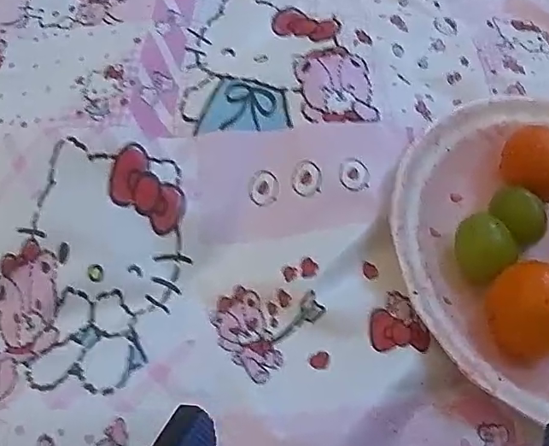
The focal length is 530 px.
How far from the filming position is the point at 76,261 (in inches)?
9.25

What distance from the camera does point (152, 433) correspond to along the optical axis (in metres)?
0.184

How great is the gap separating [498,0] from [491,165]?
178 mm

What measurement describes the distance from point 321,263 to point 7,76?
0.689 feet

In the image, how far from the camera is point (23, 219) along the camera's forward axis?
0.238 m

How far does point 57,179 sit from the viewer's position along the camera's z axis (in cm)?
24.7

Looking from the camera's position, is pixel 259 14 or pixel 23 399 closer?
pixel 23 399

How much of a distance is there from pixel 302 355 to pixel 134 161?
125 mm

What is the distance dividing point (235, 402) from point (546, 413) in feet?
0.411

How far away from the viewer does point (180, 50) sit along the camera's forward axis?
0.302 metres

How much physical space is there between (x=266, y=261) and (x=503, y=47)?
22.3 centimetres

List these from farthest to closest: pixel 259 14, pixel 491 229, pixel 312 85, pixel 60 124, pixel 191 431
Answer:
1. pixel 259 14
2. pixel 312 85
3. pixel 60 124
4. pixel 491 229
5. pixel 191 431

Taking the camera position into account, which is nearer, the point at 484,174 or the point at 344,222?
the point at 344,222

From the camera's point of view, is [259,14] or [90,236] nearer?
[90,236]

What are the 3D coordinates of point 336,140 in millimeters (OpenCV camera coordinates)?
(31, -42, 267)

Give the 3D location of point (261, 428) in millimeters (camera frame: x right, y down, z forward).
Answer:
(-7, 77, 188)

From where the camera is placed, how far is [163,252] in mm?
244

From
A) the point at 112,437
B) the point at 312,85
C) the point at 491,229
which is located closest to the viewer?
the point at 112,437

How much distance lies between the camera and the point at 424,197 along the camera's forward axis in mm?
251

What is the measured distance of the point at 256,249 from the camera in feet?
0.805

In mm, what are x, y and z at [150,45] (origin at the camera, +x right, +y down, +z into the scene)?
(-76, -105, 295)

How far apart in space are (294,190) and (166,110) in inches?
3.30

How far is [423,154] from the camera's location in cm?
25.7
